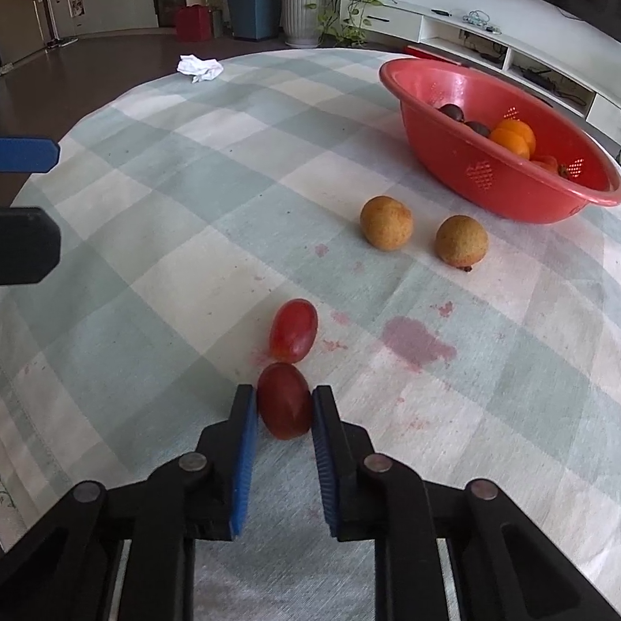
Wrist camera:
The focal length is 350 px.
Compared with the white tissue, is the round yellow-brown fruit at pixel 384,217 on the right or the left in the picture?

Right.

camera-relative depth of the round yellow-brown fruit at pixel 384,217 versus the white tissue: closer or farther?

Closer.

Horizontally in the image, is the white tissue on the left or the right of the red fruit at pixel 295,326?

Left.

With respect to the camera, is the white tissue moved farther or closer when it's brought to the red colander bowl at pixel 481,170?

Closer.

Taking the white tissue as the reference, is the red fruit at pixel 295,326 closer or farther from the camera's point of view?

Closer.

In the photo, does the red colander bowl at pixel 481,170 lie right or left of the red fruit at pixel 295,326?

Right.

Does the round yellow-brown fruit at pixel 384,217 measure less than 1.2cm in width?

No.

